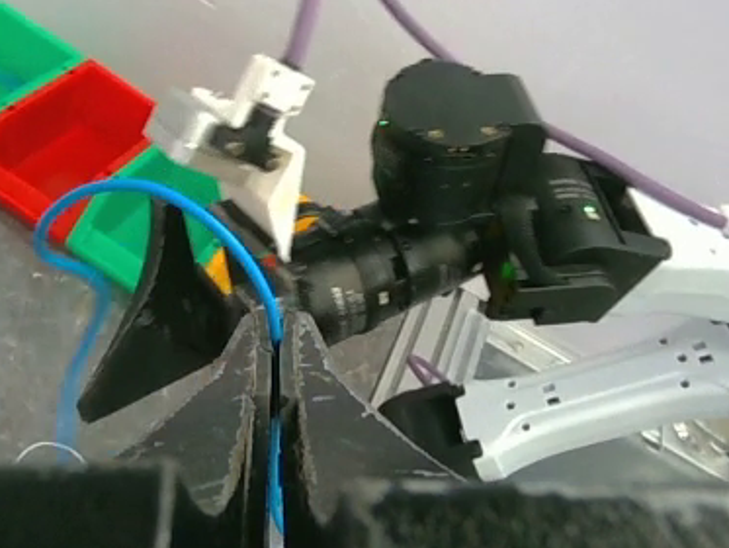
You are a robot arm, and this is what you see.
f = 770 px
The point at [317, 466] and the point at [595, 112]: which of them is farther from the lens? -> point at [595, 112]
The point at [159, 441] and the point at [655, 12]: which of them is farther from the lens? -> point at [655, 12]
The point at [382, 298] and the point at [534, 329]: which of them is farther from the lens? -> point at [534, 329]
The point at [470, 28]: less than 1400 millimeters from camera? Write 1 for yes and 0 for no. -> 1
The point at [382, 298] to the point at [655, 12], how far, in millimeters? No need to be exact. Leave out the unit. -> 446
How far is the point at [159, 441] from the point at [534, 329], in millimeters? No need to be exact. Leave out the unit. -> 849
